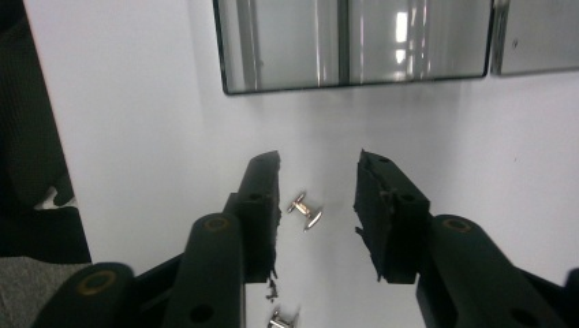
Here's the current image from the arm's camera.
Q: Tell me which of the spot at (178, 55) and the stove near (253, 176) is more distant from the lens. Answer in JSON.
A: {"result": null}
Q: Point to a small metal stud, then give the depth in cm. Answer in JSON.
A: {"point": [305, 209], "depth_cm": 19.7}
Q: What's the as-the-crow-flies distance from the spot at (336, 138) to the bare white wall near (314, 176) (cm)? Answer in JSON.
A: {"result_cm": null}
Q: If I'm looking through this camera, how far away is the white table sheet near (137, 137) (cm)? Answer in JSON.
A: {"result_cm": 18.1}
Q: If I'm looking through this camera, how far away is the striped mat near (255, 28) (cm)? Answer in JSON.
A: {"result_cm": null}
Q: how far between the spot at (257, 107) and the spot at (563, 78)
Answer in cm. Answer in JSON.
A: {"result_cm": 19.2}
